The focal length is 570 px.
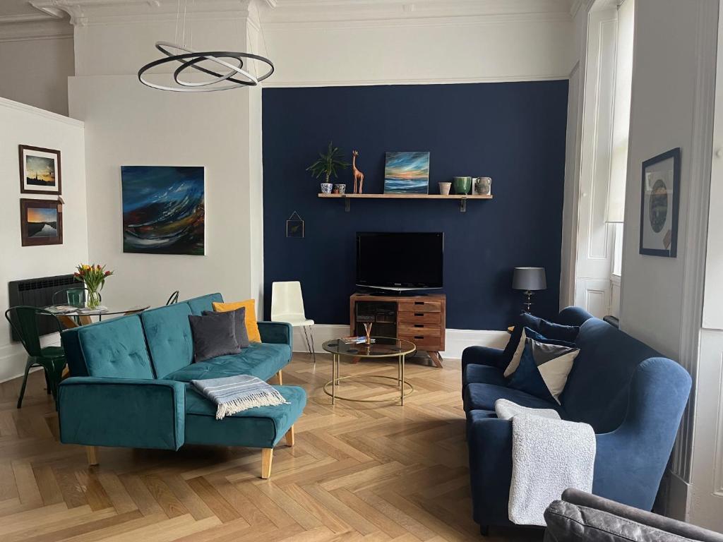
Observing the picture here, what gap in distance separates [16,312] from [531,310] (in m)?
4.87

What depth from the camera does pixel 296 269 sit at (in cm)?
659

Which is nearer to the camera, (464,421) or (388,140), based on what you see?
(464,421)

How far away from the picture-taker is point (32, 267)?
567cm

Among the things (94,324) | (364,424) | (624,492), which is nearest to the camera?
(624,492)

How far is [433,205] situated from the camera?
631 centimetres

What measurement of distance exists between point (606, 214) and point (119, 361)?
13.9ft

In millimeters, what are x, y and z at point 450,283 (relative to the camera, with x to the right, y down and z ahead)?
(996, 138, 6371)

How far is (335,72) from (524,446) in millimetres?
4923

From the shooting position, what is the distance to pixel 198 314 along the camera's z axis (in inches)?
187

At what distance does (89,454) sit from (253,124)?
4.02m

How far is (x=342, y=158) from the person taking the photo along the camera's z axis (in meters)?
6.39

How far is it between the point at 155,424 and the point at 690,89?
10.6 feet

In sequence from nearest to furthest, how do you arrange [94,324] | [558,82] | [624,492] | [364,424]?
[624,492], [94,324], [364,424], [558,82]

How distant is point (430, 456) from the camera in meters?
3.62

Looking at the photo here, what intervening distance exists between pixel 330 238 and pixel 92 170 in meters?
2.80

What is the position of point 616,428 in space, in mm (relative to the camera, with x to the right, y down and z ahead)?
(1190, 738, 2672)

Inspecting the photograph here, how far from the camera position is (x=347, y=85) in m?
6.30

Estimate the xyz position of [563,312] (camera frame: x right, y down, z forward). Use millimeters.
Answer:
(1548, 323, 4391)

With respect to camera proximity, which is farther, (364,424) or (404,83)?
(404,83)

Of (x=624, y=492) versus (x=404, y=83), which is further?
(x=404, y=83)

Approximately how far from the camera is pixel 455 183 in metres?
6.09

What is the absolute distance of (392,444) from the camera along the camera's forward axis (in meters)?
3.82
